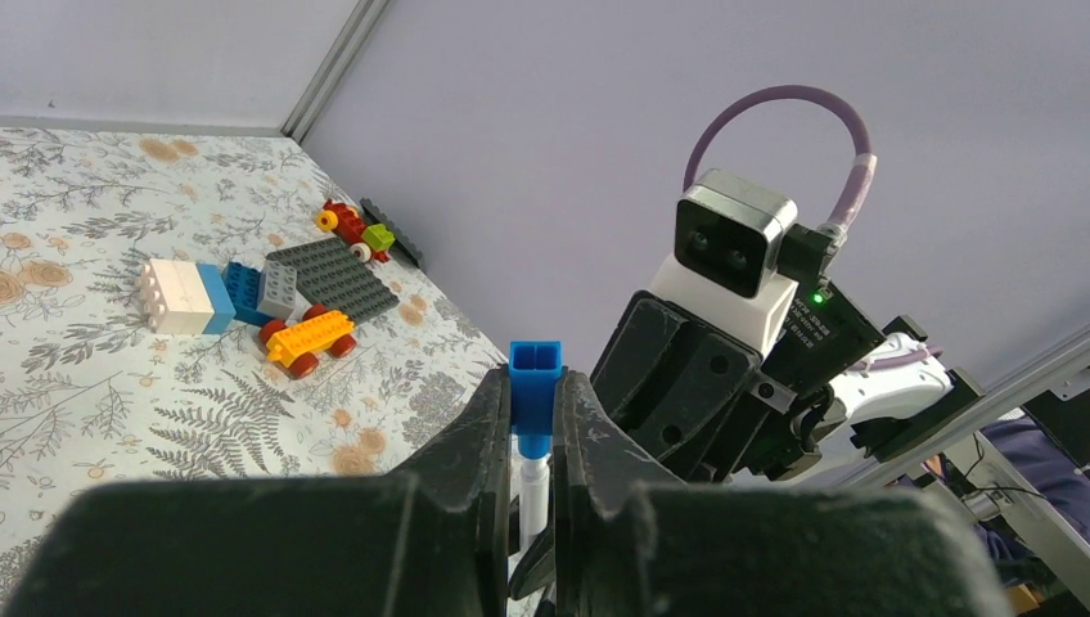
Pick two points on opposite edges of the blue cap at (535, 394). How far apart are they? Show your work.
Actual size ≈ 2.9 cm
Opposite edges: (535, 342), (535, 458)
Size in the image = 458 - 342 = 116 px
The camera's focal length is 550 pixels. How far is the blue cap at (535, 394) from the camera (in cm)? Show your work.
Distance = focal length * actual size / size in the image = 550 * 2.9 / 116 = 13.8 cm
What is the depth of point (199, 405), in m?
0.467
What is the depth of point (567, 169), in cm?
83.0
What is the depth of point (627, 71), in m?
0.773
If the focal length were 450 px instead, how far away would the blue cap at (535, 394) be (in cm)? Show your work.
Distance = focal length * actual size / size in the image = 450 * 2.9 / 116 = 11.2 cm
